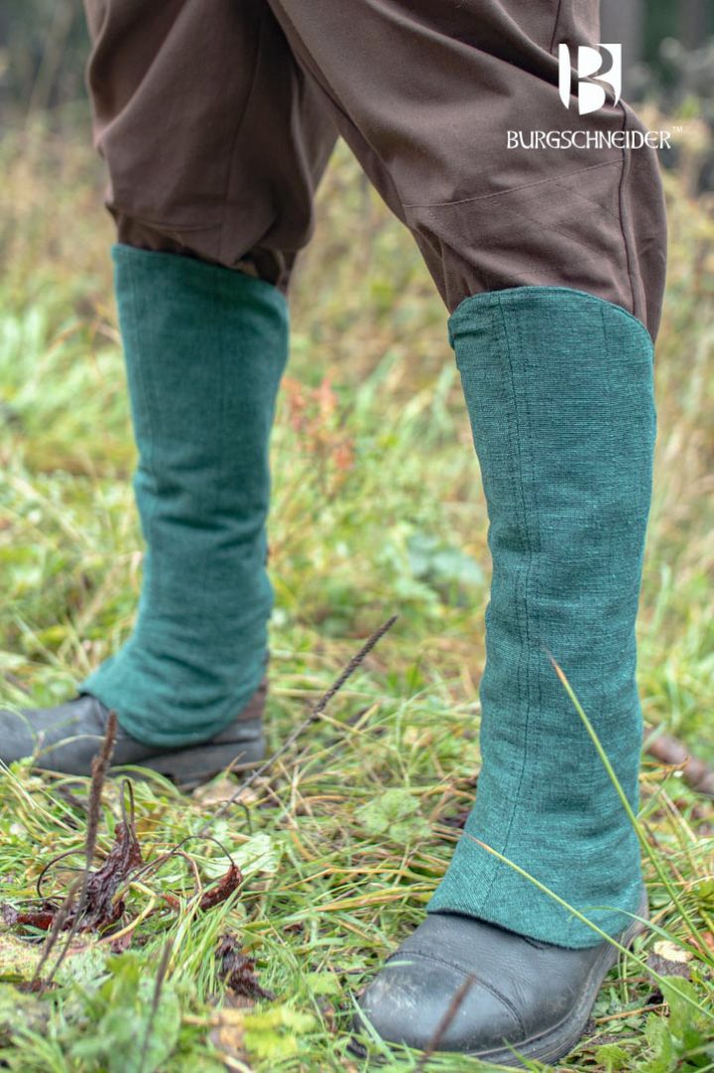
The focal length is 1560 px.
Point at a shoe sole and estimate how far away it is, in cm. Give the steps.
Pixel: (573, 1019)
Edge pixels: (514, 1067), (647, 901)
Size in pixels = √((647 - 514)² + (1067 - 901)²) = 213 px
Real size ≈ 13.6 cm
Distance from the camera = focal length · real size / size in pixels = 1560 · 13.6 / 213 = 99.6 cm
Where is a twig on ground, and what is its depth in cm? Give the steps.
Pixel: (89, 853)
Edge pixels: (49, 984), (115, 714)
Size in pixels = √((115 - 49)² + (984 - 714)²) = 278 px
Real size ≈ 15.1 cm
Distance from the camera = focal length · real size / size in pixels = 1560 · 15.1 / 278 = 84.7 cm
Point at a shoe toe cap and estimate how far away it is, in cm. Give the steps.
Pixel: (435, 1006)
Edge pixels: (365, 992), (521, 1028)
Size in pixels = √((521 - 365)² + (1028 - 992)²) = 160 px
Real size ≈ 9.8 cm
Distance from the camera = focal length · real size / size in pixels = 1560 · 9.8 / 160 = 95.6 cm
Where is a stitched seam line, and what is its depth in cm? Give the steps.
Pixel: (527, 582)
Edge pixels: (479, 908), (501, 299)
Size in pixels = √((501 - 479)² + (908 - 299)²) = 609 px
Real size ≈ 39.3 cm
Distance from the camera = focal length · real size / size in pixels = 1560 · 39.3 / 609 = 100.7 cm
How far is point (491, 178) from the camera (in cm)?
94.3
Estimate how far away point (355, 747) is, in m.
1.328
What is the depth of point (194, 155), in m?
1.139
